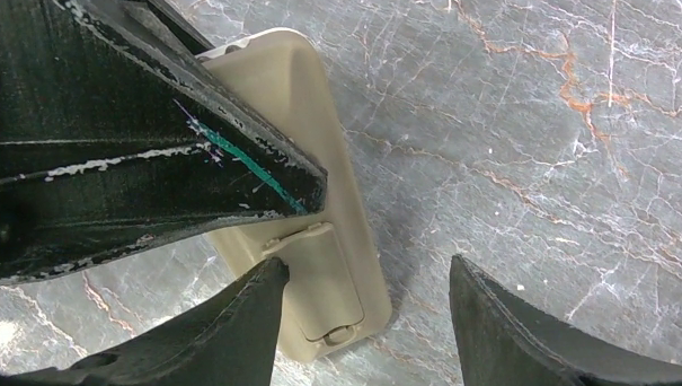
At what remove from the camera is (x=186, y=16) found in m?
0.273

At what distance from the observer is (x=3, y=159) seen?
0.099 meters

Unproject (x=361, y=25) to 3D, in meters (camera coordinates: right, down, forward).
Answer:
(0.011, -0.085, 0.250)

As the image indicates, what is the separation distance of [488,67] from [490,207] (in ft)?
0.223

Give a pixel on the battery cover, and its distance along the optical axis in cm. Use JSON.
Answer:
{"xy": [327, 290], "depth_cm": 16.7}

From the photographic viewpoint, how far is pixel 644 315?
0.627ft

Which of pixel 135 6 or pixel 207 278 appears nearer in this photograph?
pixel 135 6

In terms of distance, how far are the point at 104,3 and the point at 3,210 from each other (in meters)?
0.047

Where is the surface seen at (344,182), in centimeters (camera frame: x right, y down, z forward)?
(0.1, -0.3, 14.8)

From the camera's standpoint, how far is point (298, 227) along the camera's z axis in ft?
0.486

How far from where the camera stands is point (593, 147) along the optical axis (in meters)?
0.211

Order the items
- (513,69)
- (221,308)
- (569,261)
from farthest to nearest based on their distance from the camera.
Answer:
(513,69) > (569,261) > (221,308)

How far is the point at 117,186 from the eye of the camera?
0.112 meters

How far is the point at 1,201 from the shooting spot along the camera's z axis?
100 mm

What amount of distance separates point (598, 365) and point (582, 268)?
0.150m

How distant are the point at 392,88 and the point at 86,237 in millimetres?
162

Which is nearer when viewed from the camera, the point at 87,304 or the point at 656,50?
the point at 656,50

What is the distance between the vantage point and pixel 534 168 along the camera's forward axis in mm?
214
